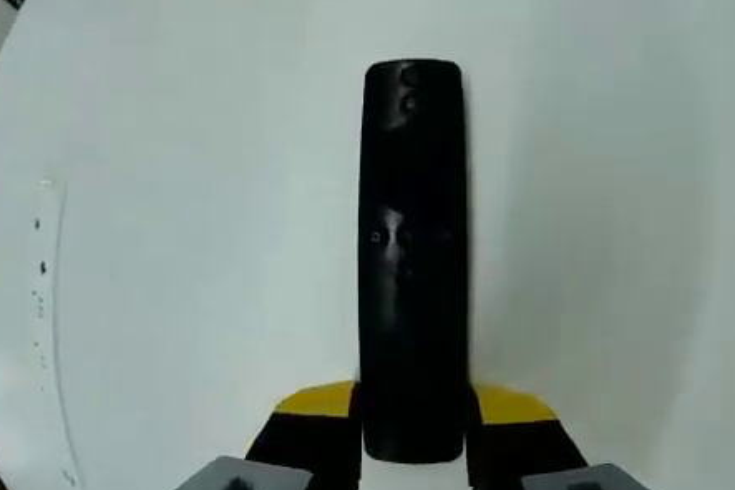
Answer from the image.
Q1. How far is the round white table seen at [651, 148] from where the picture was taken? Reply in plain English.
A1. The round white table seen at [651, 148] is at a depth of 5 inches.

Q2. distance the long black remote control seen at [412, 246] and the round white table seen at [651, 148]
Reply in plain English.
A2. The segment joining the long black remote control seen at [412, 246] and the round white table seen at [651, 148] has a length of 4 inches.

